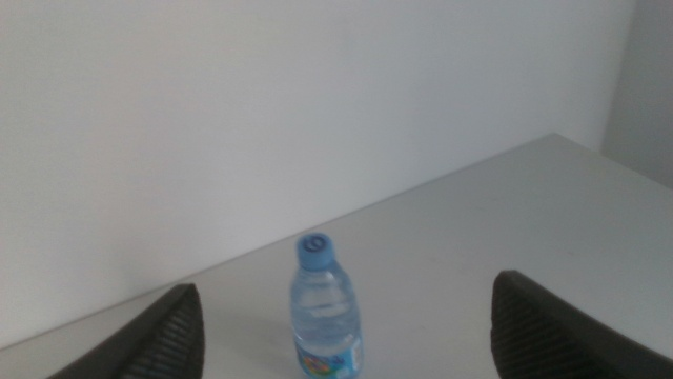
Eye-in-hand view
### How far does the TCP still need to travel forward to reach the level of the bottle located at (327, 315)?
9.2 in more.

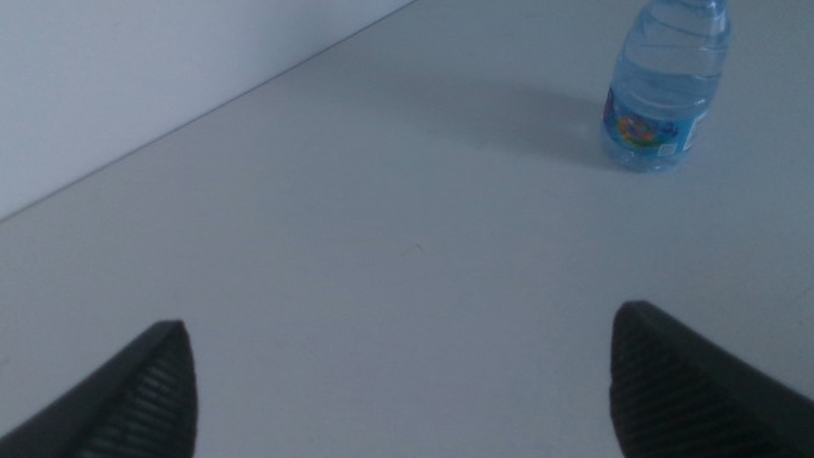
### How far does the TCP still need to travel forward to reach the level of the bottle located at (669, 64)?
12.5 in more.

